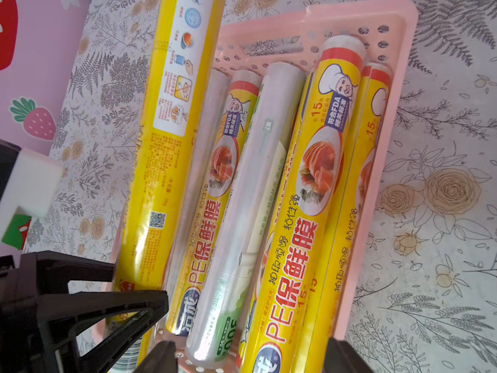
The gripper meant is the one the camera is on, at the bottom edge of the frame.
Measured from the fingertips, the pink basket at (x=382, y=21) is 9 in away.
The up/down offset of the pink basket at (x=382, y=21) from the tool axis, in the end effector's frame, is 5 in up.
